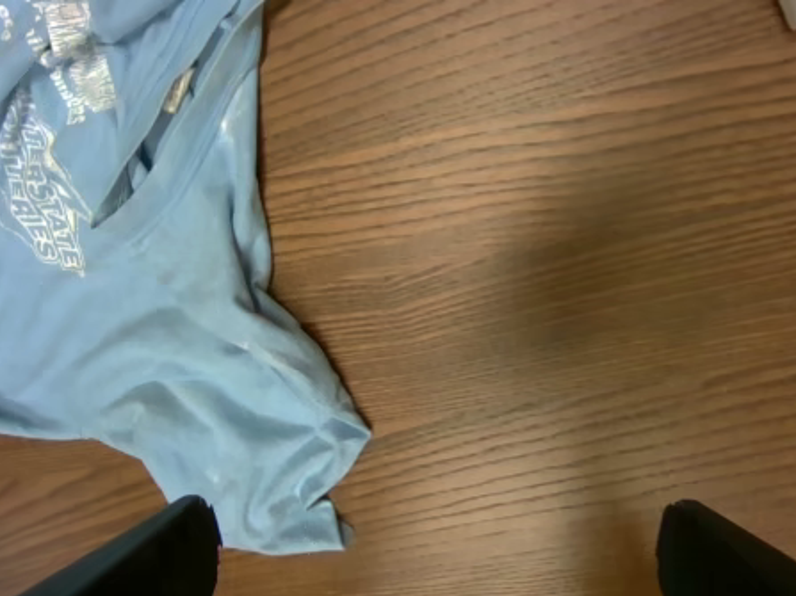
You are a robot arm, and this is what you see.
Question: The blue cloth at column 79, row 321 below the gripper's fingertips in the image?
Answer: no

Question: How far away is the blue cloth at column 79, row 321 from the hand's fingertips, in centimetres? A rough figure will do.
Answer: about 37cm

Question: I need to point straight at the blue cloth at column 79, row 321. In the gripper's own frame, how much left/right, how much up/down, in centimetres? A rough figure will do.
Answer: left 24cm / down 9cm

